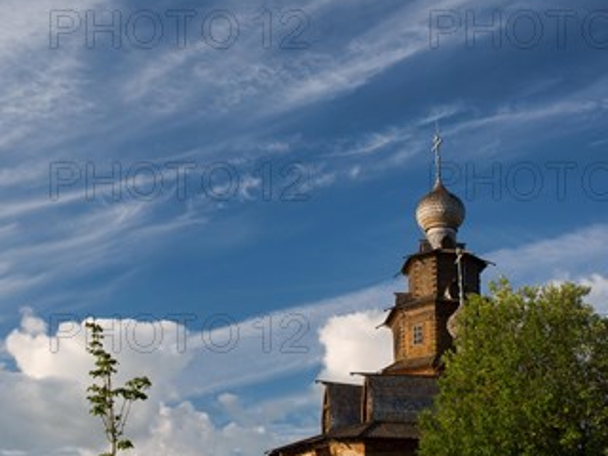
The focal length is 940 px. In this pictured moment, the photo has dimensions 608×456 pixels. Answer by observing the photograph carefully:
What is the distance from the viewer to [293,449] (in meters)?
43.7

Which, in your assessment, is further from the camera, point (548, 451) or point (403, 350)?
point (403, 350)

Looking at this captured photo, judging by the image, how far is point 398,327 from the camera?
5138cm

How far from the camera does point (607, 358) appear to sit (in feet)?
103

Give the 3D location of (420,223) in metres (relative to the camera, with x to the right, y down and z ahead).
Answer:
(6.72, -0.26, 54.74)

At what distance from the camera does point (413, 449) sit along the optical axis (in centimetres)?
3897

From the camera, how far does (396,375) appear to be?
45085 mm

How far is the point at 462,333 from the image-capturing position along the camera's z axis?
33.5 m

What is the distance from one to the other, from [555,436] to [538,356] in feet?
9.20

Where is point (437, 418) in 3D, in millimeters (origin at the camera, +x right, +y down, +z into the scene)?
(4493, 6449, 31922)

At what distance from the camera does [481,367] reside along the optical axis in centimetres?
3152

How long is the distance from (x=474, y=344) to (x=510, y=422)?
12.1 feet

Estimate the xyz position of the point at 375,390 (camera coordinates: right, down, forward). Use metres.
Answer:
(3.23, 7.44, 43.09)

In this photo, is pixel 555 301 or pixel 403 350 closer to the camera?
pixel 555 301

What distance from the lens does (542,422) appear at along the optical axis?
29.5 meters

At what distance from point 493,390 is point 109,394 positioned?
12.4 metres

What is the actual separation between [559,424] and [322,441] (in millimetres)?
14016

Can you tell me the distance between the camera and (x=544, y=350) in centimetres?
3155

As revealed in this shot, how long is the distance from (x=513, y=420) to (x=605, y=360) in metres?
4.23

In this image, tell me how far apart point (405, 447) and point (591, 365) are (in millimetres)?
10306
